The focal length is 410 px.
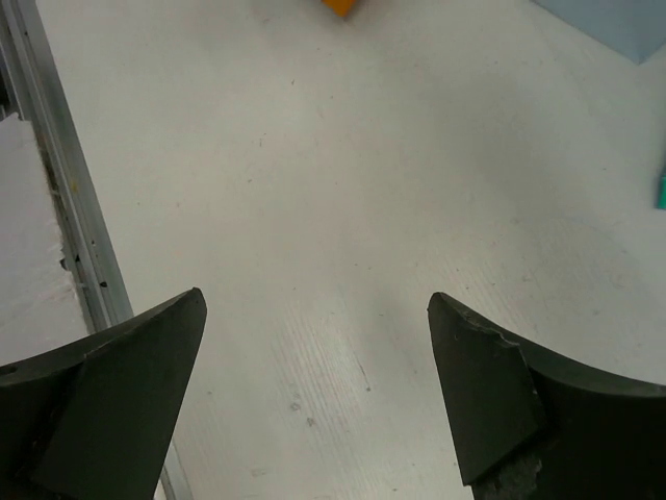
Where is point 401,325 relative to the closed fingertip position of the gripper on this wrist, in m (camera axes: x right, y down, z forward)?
(0.054, 0.032, 0.138)

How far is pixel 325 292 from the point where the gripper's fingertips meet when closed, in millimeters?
154

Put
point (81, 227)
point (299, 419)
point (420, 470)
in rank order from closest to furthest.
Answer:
point (420, 470) → point (299, 419) → point (81, 227)

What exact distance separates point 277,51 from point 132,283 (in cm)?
23.0

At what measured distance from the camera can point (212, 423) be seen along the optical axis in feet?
1.002

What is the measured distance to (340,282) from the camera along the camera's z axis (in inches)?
11.87

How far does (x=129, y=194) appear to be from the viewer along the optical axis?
354 mm

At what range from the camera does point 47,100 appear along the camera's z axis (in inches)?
15.56

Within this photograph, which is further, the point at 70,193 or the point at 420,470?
the point at 70,193

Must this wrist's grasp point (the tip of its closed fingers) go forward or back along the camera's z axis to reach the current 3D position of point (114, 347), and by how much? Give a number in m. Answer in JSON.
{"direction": "back", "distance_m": 0.058}

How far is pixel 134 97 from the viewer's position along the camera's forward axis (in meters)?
0.369

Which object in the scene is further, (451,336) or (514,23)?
(514,23)

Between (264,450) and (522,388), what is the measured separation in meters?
0.260

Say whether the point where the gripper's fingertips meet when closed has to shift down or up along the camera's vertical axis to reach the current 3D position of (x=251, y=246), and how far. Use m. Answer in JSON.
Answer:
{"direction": "up", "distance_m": 0.024}

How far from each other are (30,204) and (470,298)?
1.290 feet

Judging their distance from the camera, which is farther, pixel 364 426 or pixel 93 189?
pixel 93 189

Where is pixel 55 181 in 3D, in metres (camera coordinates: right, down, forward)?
(-0.261, -0.070, 0.378)

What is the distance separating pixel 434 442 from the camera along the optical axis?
0.271 metres

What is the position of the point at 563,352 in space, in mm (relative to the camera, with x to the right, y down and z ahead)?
(150, 63, 263)

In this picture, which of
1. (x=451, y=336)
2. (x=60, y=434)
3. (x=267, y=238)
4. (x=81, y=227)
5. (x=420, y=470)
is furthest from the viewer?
(x=81, y=227)

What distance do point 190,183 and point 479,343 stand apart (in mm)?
299

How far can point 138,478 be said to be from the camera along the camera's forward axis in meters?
0.101

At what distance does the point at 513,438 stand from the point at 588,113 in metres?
0.282

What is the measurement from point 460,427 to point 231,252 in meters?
0.245

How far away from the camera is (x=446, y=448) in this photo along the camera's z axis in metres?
0.269

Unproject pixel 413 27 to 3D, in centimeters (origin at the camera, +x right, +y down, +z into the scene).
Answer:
(6.4, -18.1, 32.1)

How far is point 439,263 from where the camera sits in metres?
0.289
